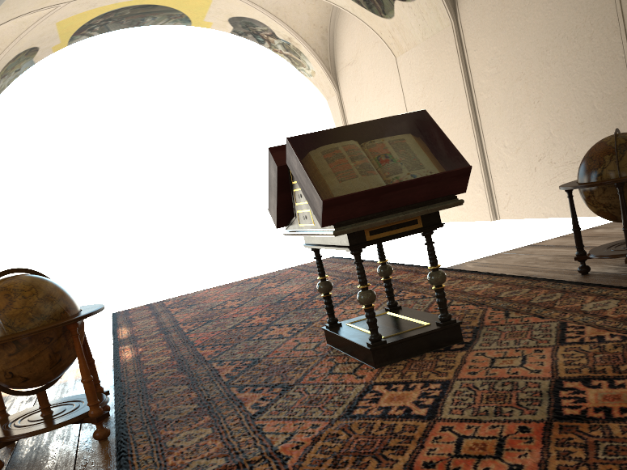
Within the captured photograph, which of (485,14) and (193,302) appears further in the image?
(485,14)

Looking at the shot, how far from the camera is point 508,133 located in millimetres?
14047

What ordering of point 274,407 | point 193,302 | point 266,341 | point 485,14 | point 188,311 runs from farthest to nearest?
point 485,14
point 193,302
point 188,311
point 266,341
point 274,407

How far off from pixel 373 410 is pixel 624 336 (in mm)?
1890

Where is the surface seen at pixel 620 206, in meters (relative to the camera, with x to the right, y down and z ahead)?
(3.00, -0.28, 6.98)

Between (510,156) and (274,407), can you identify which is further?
(510,156)

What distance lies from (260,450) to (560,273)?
4.79 metres

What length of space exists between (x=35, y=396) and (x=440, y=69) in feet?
37.2

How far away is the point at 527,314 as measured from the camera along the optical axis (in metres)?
6.31

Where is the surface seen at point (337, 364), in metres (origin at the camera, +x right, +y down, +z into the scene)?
(0.21, 1.11, 6.09)

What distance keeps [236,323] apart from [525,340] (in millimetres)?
4663

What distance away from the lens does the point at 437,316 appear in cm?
623

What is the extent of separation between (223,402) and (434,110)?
1215 cm

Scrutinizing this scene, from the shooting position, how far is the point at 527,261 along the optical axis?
919 centimetres

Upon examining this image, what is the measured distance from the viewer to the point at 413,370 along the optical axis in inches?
213

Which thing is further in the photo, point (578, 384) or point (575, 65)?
point (575, 65)

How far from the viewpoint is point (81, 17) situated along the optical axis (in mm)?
19713

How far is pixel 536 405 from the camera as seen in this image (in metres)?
4.11

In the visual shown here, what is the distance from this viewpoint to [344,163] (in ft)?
18.3

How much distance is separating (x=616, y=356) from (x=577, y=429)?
46.6 inches

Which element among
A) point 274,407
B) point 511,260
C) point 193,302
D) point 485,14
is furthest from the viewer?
point 485,14

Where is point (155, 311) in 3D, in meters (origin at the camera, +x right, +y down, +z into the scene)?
(-2.75, 1.35, 12.53)

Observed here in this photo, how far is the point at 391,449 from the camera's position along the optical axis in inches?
156
